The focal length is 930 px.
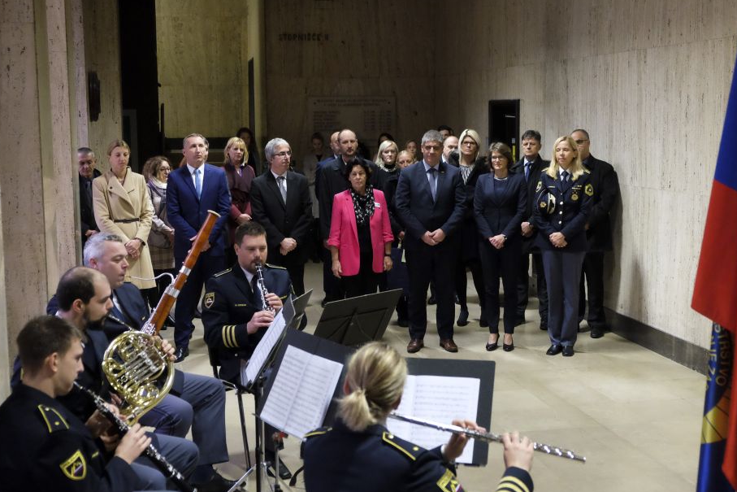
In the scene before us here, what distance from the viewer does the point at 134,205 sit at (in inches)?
303

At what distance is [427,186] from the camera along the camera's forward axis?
306 inches

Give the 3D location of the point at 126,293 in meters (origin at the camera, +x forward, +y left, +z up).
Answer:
(4.94, 1.28, -0.25)

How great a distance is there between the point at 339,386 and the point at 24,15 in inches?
125

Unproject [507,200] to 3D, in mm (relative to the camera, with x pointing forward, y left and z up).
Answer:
(7888, -1173, 384)

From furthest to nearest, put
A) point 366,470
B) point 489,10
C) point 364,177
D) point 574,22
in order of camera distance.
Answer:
point 489,10
point 574,22
point 364,177
point 366,470

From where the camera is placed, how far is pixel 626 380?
7.02m

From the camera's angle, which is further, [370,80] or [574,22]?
[370,80]

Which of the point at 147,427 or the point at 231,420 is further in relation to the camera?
the point at 231,420

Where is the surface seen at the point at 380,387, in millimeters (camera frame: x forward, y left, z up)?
(2810, -37, -426)

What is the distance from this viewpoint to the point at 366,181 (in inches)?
309

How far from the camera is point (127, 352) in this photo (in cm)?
392

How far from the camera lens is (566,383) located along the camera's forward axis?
23.0 feet

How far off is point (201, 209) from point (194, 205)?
6 cm

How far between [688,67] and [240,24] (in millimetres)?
13042

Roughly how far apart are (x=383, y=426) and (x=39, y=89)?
3591 millimetres

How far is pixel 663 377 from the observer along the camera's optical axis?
278 inches

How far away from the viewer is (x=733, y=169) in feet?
11.3

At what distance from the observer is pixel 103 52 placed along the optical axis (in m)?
12.0

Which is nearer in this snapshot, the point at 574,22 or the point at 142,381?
the point at 142,381

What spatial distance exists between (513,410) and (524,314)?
9.24ft

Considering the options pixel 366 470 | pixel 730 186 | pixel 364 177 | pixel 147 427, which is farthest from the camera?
pixel 364 177

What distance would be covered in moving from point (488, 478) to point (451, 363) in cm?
202
